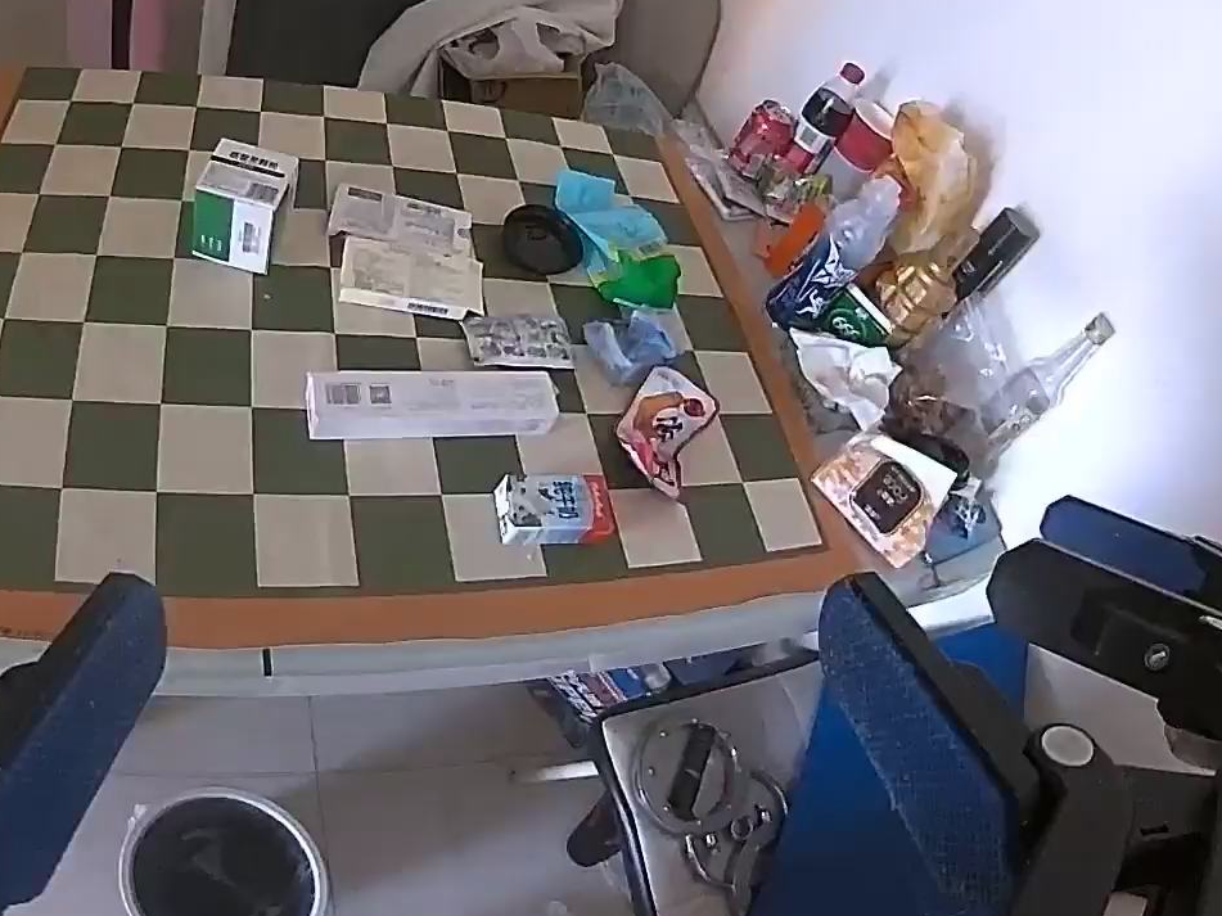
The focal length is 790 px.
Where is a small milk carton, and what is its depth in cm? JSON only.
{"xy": [554, 510], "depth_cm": 66.1}
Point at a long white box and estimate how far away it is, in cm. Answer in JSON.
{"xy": [431, 404], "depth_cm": 68.5}
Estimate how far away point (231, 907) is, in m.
0.823
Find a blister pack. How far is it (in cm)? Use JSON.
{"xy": [514, 337], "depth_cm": 78.7}
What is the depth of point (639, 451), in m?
0.714
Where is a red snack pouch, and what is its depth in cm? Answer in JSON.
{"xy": [666, 427], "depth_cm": 74.7}
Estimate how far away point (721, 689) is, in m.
0.955
